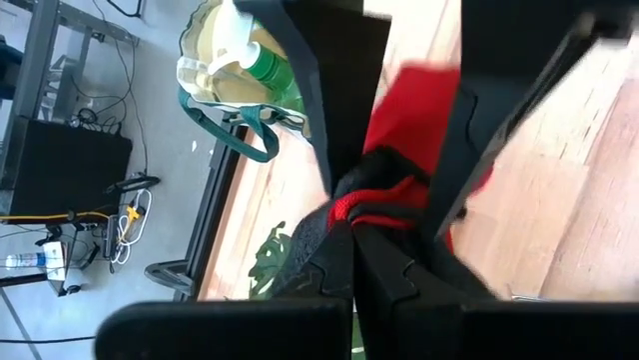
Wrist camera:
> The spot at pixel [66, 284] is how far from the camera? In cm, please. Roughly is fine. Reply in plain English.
The distance between the lens and the spot at pixel [66, 284] is 236 cm.
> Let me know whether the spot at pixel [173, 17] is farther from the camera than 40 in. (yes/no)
Yes.
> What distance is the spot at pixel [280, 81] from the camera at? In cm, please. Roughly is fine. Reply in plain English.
The spot at pixel [280, 81] lies at roughly 32 cm from the camera.
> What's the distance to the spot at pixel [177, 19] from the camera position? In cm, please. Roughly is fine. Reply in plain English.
The depth of the spot at pixel [177, 19] is 210 cm.
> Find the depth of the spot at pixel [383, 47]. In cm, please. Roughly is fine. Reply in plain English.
The estimated depth of the spot at pixel [383, 47] from the camera is 13 cm.
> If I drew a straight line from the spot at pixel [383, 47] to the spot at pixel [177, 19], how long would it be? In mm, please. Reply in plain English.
From the spot at pixel [383, 47] to the spot at pixel [177, 19] it is 2420 mm.
